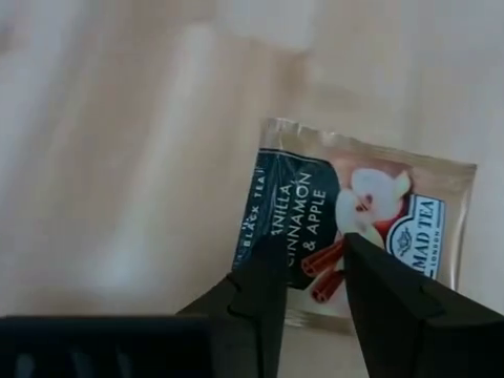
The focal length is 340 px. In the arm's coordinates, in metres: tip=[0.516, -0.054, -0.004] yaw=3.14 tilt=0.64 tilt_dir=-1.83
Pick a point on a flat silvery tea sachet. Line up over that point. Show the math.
Flat silvery tea sachet: pixel (373, 197)
Where the gripper would land: (317, 251)
Offset right in the picture ≈ 0.014 m
Offset up in the picture ≈ 0.015 m
Picture right, in the arm's axes = (cos(yaw), sin(yaw)) = (cos(3.14), sin(3.14)) = (-1.000, 0.002)
Picture up, in the arm's axes = (-sin(yaw), cos(yaw)) = (-0.002, -1.000)
Move = offset right · picture right + offset up · picture up = 0.014 · (-1.000, 0.002) + 0.015 · (-0.002, -1.000) = (-0.014, -0.015) m
Target = tip + move = (0.516, -0.054) + (-0.014, -0.015) = (0.502, -0.069) m
Distance to move = √((-0.014)² + (-0.015)²) = 0.021 m
Lined up before moving (within 0.02 m)? 0.021 ≥ 0.02, so no
